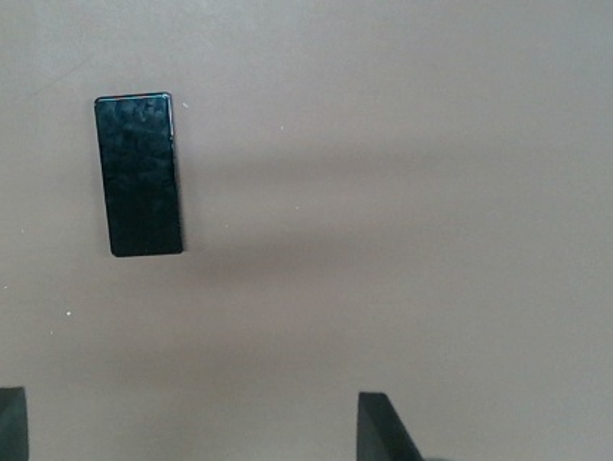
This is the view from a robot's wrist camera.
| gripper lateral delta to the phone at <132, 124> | 8.3 centimeters to the left |
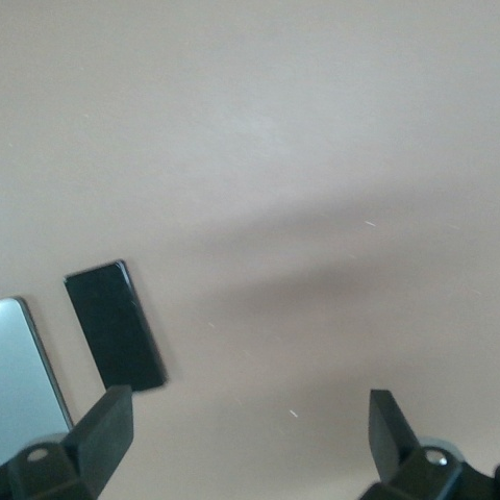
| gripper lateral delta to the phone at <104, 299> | 19.0 centimeters to the left |
